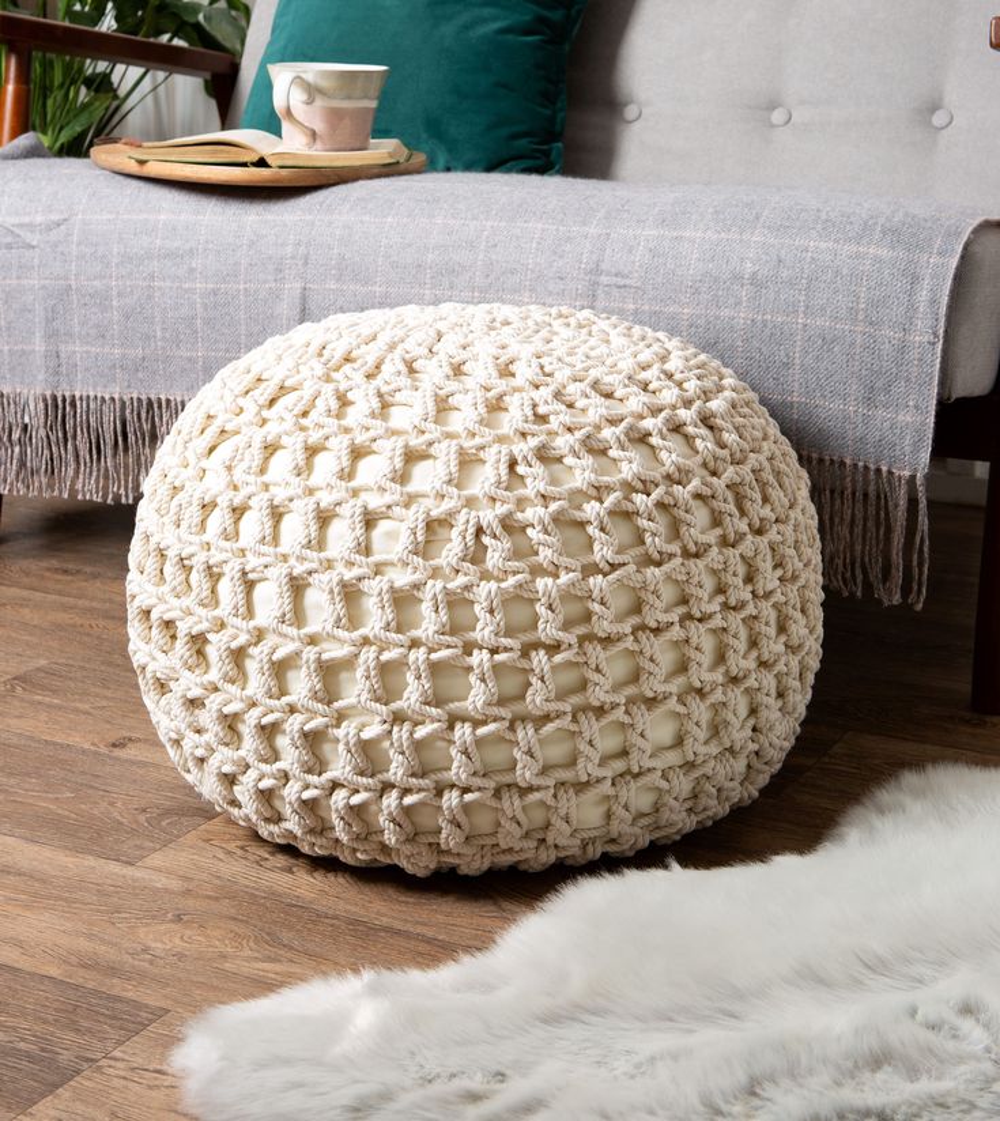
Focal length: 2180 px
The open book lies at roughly 216 cm from the camera.
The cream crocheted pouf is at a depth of 156 cm.
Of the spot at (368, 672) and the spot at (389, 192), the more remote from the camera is the spot at (389, 192).
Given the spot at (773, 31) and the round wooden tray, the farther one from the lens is the spot at (773, 31).
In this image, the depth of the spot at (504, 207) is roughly 204 cm.
